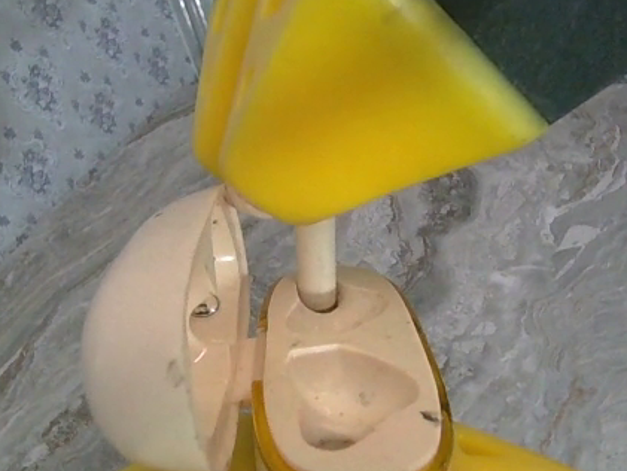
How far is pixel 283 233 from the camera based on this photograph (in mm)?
499

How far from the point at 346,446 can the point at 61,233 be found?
22.14 inches

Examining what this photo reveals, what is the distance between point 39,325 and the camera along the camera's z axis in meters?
0.473

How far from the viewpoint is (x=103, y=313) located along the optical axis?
63 millimetres

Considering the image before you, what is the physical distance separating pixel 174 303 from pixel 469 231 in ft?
1.367

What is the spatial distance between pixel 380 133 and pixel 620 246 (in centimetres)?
40.8

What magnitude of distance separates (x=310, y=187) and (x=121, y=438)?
3.4 cm

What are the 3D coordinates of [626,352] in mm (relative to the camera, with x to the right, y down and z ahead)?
(190, 71, 347)

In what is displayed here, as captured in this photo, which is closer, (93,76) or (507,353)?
(507,353)

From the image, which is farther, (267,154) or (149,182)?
(149,182)

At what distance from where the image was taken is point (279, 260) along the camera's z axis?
0.474 metres

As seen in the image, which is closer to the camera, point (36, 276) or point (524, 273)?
point (524, 273)

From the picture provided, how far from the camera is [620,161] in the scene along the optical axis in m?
0.480

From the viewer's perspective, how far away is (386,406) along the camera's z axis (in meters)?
0.066

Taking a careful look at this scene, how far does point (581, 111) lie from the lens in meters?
0.546

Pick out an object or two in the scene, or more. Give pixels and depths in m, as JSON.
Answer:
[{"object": "charging case", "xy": [355, 468], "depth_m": 0.056}]

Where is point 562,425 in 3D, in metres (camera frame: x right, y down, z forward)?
(0.139, 0.106, 0.321)

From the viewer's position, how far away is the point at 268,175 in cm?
6.6
